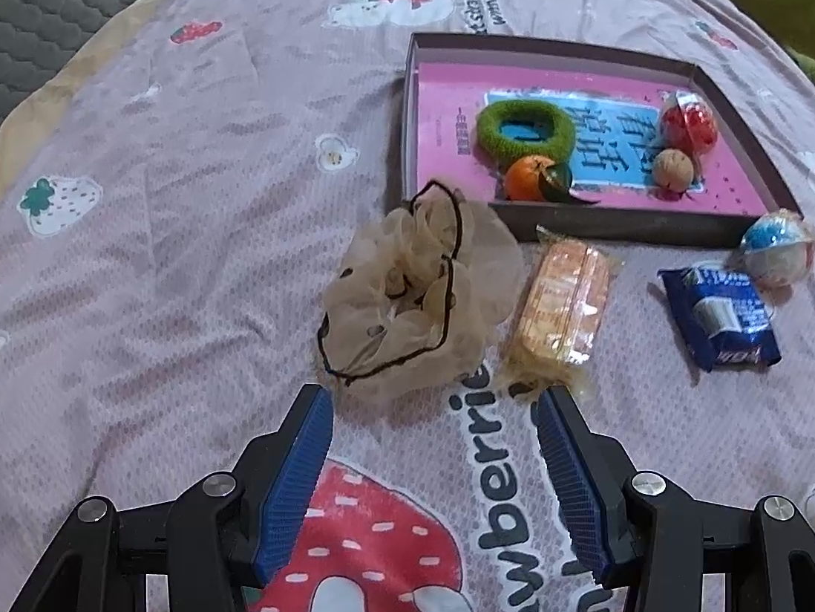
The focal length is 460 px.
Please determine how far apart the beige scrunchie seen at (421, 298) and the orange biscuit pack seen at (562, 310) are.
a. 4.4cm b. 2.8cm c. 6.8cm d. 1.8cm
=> c
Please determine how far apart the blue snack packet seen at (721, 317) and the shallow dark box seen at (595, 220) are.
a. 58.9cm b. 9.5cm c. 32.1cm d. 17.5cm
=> b
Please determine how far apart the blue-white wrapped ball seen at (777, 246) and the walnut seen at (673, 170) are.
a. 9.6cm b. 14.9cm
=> a
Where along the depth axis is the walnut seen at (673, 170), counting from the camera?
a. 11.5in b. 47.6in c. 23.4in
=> a
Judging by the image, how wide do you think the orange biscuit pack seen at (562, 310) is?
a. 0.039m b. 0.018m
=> a
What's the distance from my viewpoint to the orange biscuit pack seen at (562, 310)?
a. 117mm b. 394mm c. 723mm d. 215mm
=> d
